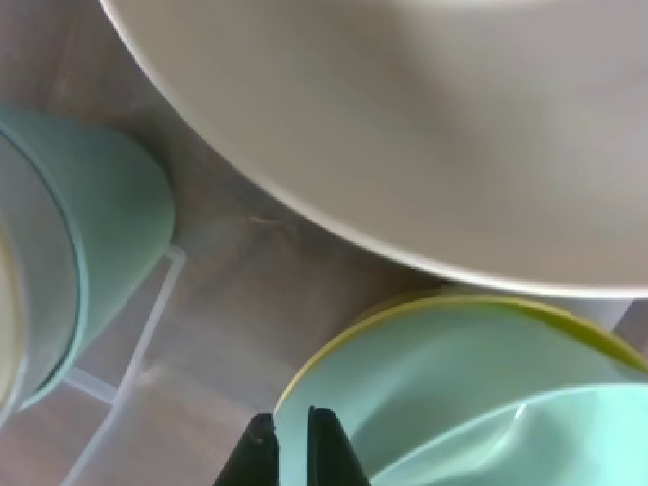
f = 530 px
Of the green cup at x=113, y=201 and the spot at x=240, y=299, which one is farther from the camera?
Answer:
spot at x=240, y=299
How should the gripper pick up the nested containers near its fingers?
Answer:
Pinch the thin rim gently, with one finger inside and one outside.
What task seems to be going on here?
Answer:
Probably picking up or sorting dishes
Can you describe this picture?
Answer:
A gripper's dark fingertips point toward pale green and yellow-rimmed round containers, with a large off-white round dish above and a mint green cup lying on its side at the left, all on a brownish surface.
Depth of the spot at x=61, y=480 from the viewer? Measure in centimetres. Digits only.
Answer:
23.9
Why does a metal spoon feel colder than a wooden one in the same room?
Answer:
Metal conducts heat away from your hand faster than wood does.
